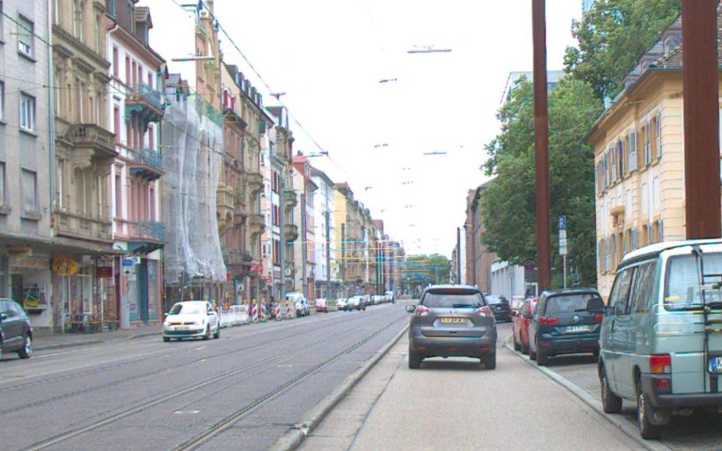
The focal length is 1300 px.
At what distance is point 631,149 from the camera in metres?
44.3

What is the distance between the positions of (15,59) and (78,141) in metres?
7.72

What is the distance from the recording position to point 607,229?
5313 centimetres

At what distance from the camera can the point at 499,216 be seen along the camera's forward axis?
61.4 metres

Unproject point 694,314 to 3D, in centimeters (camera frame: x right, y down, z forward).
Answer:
(333, 85, 1275)

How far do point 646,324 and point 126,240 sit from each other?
57.7 m

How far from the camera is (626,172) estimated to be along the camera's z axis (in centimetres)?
4627

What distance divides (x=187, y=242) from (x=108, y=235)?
1416cm

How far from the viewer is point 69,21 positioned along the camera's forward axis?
197ft

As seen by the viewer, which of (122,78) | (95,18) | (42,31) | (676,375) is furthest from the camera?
(122,78)

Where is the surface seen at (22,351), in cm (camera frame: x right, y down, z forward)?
(-935, 335, 3684)

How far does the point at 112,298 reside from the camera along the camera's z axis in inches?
2584

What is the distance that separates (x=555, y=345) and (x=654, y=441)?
563 inches

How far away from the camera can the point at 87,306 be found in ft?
201

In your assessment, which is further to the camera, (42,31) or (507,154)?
(507,154)

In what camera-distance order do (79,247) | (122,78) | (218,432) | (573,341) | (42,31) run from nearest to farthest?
1. (218,432)
2. (573,341)
3. (42,31)
4. (79,247)
5. (122,78)

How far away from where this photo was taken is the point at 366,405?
59.0 ft

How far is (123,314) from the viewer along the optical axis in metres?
65.4

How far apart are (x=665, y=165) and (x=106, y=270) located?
31872 mm

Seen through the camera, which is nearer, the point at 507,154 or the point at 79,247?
the point at 79,247

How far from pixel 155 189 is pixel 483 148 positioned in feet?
69.3

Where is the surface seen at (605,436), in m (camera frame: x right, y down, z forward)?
(2.69, 2.22, 14.09)

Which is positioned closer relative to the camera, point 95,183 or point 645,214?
point 645,214
